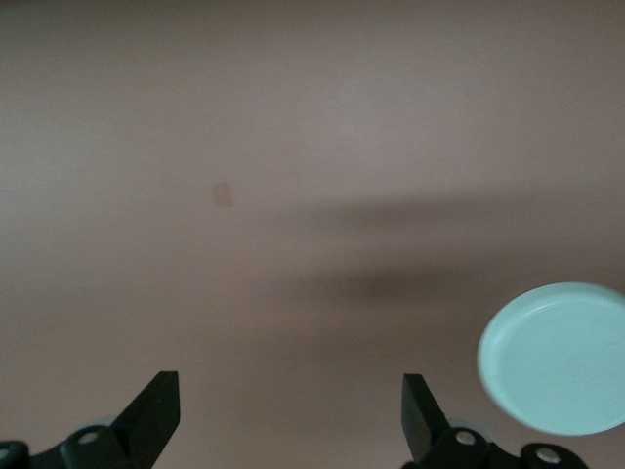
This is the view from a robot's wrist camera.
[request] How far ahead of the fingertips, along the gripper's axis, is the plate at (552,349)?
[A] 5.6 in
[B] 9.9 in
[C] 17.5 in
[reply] [B] 9.9 in
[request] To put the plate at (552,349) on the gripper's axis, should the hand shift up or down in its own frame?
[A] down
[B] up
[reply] [A] down
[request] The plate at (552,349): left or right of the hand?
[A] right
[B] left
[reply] [A] right
